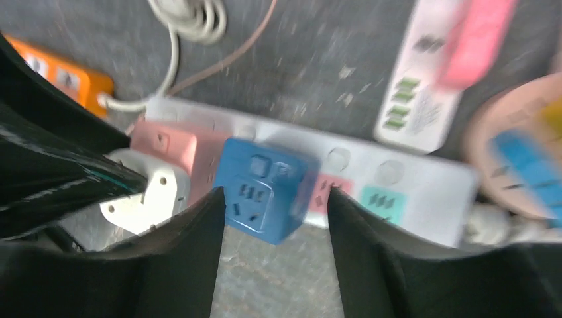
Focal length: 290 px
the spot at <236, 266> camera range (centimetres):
30.7
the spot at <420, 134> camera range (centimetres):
21.8
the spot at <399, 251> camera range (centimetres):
6.9
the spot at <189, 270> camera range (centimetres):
8.7
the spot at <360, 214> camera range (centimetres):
10.3
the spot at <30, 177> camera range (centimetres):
15.2
